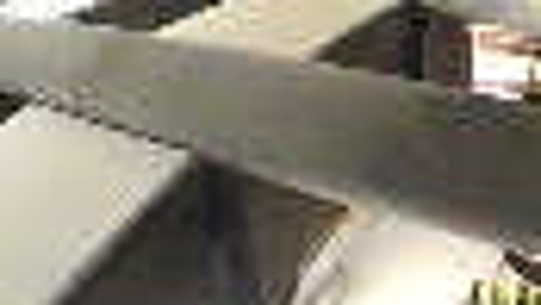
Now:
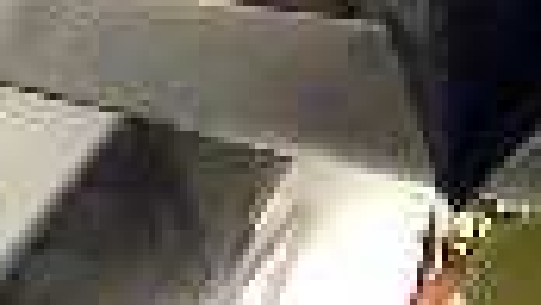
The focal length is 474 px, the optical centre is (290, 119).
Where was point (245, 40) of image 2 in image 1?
[311, 92]
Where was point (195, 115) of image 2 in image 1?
[259, 158]
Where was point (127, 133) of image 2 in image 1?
[196, 175]
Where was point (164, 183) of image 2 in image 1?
[224, 229]
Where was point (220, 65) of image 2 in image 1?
[293, 115]
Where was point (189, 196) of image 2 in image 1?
[246, 244]
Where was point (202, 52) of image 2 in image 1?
[276, 102]
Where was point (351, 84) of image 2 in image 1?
[406, 137]
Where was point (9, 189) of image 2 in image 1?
[77, 214]
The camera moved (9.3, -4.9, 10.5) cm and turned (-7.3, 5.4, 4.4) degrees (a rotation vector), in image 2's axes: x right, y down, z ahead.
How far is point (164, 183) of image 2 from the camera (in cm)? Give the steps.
Match in image 1: (224, 229)
Lens distortion: small
Corrected for the turn = (224, 229) rotated by (7.3, -5.4, -4.4) degrees = (186, 175)
Disparity in x = 186 - 164 = 22 px
Pixels from centre = 186 - 290 = -104 px
Depth = (focal length · move right - pixels from centre · move ahead) / disparity = (474 · 9.3 - (-104) · 10.5) / 22 = (4408.2 - (-1092)) / 22 = 5500.2 / 22 = 250.0 cm
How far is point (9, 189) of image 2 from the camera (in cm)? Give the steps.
Match in image 1: (77, 214)
Lens distortion: too large to triangulate
Depth ≈ 189.5 cm
